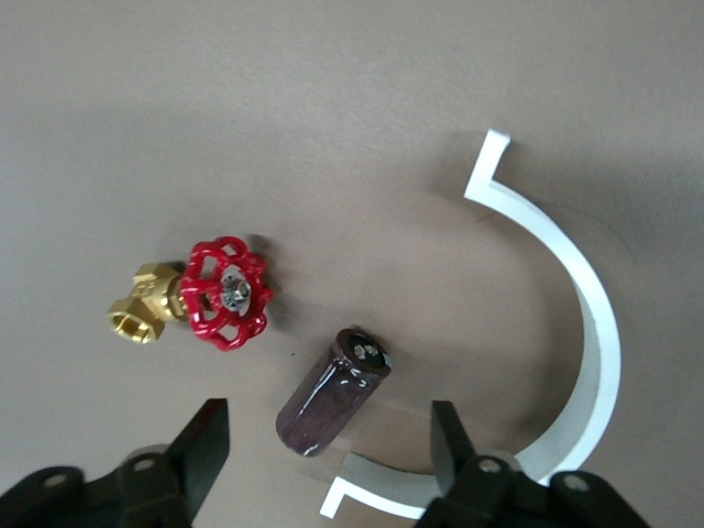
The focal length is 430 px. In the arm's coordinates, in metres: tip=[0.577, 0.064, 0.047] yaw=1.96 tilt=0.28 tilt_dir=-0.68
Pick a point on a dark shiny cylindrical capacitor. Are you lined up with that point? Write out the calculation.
Dark shiny cylindrical capacitor: at (333, 391)
Going straight down, the gripper lands at: (346, 395)
Gap right in the image ≈ -0.006 m
Gap up in the image ≈ 0.002 m
Image right, in the arm's axes = (cos(yaw), sin(yaw)) = (cos(1.96), sin(1.96)) = (-0.379, 0.925)
Image up, in the arm's axes = (-sin(yaw), cos(yaw)) = (-0.925, -0.379)
Move = gap right × image right + gap up × image up = -0.006 × (-0.379, 0.925) + 0.002 × (-0.925, -0.379) = (0.000, -0.006) m
New position = tip + move = (0.577, 0.064) + (0.000, -0.006) = (0.577, 0.058) m
Length of the move = √(0.000² + (-0.006)²) = 0.006 m
Lined up (within 0.02 m)? 0.006 < 0.02, so yes
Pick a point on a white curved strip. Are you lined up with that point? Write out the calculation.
White curved strip: at (589, 330)
Going straight down, the gripper lands at: (346, 395)
Gap right in the image ≈ 0.099 m
Gap up in the image ≈ 0.032 m
Image right, in the arm's axes = (cos(yaw), sin(yaw)) = (cos(1.96), sin(1.96)) = (-0.379, 0.925)
Image up, in the arm's axes = (-sin(yaw), cos(yaw)) = (-0.925, -0.379)
Move = gap right × image right + gap up × image up = 0.099 × (-0.379, 0.925) + 0.032 × (-0.925, -0.379) = (-0.067, 0.079) m
New position = tip + move = (0.577, 0.064) + (-0.067, 0.079) = (0.510, 0.143) m
Length of the move = √((-0.067)² + 0.079²) = 0.104 m
Lined up (within 0.02 m)? 0.104 ≥ 0.02, so no
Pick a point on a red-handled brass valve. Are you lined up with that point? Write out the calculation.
Red-handled brass valve: at (198, 297)
Going straight down, the gripper lands at: (346, 395)
Gap right in the image ≈ -0.056 m
Gap up in the image ≈ 0.049 m
Image right, in the arm's axes = (cos(yaw), sin(yaw)) = (cos(1.96), sin(1.96)) = (-0.379, 0.925)
Image up, in the arm's axes = (-sin(yaw), cos(yaw)) = (-0.925, -0.379)
Move = gap right × image right + gap up × image up = -0.056 × (-0.379, 0.925) + 0.049 × (-0.925, -0.379) = (-0.024, -0.070) m
New position = tip + move = (0.577, 0.064) + (-0.024, -0.070) = (0.553, -0.006) m
Length of the move = √((-0.024)² + (-0.070)²) = 0.074 m
Lined up (within 0.02 m)? 0.074 ≥ 0.02, so no
